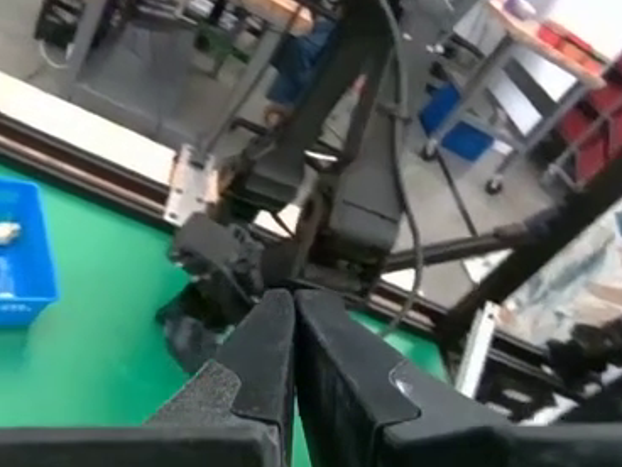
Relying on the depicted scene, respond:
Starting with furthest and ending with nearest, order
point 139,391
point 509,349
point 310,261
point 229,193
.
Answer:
1. point 509,349
2. point 229,193
3. point 139,391
4. point 310,261

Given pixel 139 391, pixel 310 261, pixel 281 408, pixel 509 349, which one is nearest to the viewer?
pixel 281 408

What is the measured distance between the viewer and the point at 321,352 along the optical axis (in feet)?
0.27

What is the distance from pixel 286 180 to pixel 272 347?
563mm

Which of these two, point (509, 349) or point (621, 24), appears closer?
point (509, 349)

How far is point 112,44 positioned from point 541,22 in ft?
9.03

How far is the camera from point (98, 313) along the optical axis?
536mm

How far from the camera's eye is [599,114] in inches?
169.62

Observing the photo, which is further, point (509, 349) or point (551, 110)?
point (551, 110)

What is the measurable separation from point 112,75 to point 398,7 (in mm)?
1833

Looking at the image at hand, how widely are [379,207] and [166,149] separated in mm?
448

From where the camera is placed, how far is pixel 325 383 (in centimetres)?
8.0

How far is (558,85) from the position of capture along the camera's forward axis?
3977 mm

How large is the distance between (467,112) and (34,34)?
8.795ft

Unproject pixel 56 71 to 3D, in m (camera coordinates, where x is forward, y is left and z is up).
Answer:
(2.166, 1.069, 0.679)

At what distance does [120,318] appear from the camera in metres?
0.55

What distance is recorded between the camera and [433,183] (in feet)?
11.50

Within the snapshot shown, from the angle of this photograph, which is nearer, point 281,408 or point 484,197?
point 281,408

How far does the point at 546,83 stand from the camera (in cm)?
400.0

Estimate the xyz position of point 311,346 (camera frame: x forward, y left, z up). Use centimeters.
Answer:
(8.7, 0.0, -1.8)

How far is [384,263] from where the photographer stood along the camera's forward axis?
0.46m

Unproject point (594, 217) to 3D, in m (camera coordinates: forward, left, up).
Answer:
(0.694, -0.332, 0.020)

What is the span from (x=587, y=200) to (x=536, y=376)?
1.088ft
